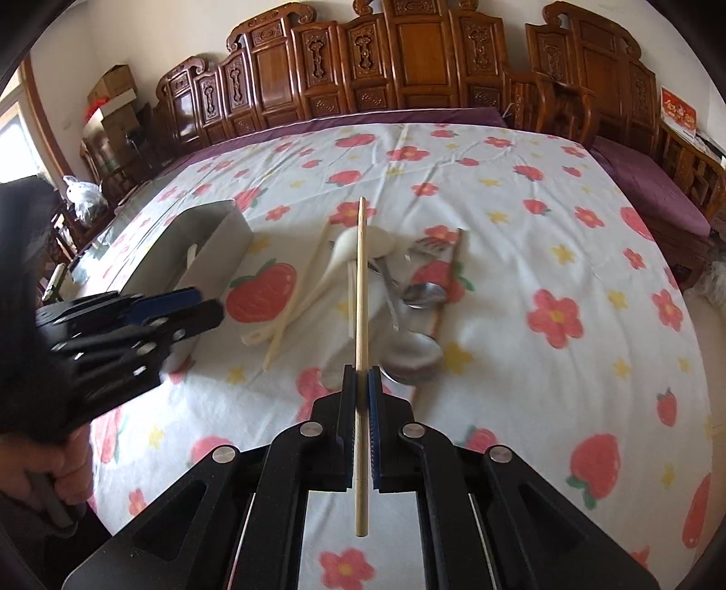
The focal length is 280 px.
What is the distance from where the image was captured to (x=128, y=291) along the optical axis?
24.8 cm

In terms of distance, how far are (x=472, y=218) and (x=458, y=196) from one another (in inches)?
1.88

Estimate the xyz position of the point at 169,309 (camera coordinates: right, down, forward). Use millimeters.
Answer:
(-130, 2, 157)

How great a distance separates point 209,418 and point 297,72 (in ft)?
4.567

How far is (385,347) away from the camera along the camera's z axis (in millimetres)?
196

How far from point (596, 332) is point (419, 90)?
3.777 ft

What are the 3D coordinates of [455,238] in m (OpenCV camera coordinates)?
(0.093, -0.066, 0.260)

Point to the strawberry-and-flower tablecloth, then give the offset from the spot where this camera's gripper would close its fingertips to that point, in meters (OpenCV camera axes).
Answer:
[567, 254], offset (0.208, -0.089, 0.094)

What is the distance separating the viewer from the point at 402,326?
0.209 metres

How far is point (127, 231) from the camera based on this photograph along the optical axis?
0.504 metres

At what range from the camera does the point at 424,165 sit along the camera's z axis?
1.195 ft

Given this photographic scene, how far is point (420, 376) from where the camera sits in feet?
0.563

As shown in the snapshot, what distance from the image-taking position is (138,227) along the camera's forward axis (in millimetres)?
490

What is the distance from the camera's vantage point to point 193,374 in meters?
0.219

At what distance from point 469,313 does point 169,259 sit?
36.5 centimetres

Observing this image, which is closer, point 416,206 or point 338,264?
point 338,264

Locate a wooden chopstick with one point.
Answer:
(361, 282)

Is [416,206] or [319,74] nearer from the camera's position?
[416,206]

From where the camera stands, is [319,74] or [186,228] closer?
[186,228]
